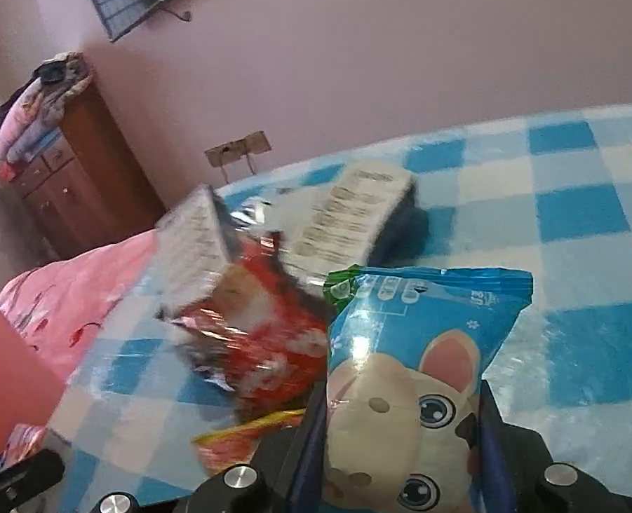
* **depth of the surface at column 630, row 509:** 5.3 cm
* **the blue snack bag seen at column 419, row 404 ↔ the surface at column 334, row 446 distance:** 2.2 cm
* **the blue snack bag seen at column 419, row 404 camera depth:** 9.4 cm
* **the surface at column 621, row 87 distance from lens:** 102.6 cm
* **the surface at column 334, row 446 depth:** 9.4 cm
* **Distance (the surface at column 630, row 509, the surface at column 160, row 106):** 206.6 cm
